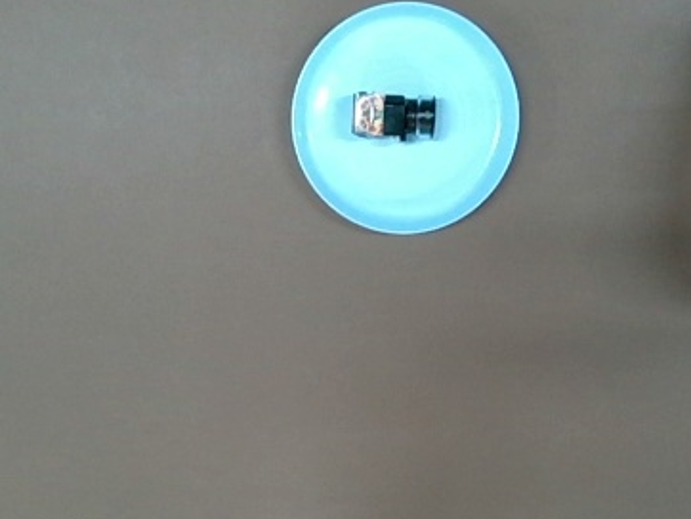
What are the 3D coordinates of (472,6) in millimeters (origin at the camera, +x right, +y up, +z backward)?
(104, 206, -610)

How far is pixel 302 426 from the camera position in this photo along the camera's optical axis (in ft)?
2.212

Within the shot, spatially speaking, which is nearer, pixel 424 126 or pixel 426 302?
pixel 424 126

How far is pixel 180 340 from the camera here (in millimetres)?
666

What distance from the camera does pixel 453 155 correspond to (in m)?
0.622

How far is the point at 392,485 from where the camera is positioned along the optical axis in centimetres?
68.0

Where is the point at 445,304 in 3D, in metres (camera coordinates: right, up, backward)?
(0.088, -0.040, -0.650)

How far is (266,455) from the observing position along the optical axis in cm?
68.0

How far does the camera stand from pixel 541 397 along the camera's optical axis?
0.660m

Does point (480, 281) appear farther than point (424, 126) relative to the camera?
Yes

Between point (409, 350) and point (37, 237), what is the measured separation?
344 mm

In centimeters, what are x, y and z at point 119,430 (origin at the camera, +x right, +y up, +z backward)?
(-21.0, -15.9, -68.3)

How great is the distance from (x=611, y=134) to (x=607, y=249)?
97 mm

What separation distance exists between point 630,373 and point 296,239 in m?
0.320

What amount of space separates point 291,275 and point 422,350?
134 millimetres

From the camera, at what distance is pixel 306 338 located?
0.661 meters

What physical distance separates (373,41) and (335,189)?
0.409 ft

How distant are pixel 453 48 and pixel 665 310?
291mm

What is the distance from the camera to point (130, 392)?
2.217 ft

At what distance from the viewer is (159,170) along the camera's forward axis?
0.643 meters
